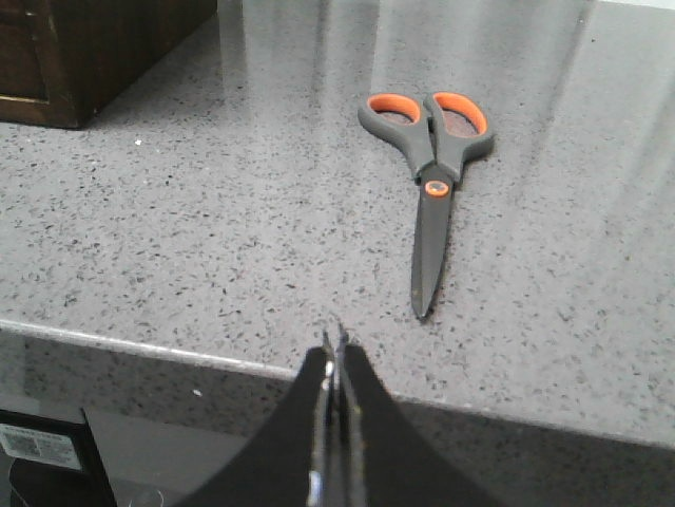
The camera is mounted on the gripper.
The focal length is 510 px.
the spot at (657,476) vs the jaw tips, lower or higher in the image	Lower
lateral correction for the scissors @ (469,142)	Right
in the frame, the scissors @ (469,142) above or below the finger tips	Above
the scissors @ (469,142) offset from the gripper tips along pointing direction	0.187 meters
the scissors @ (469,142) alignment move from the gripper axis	Right 0.073 meters, up 0.023 meters
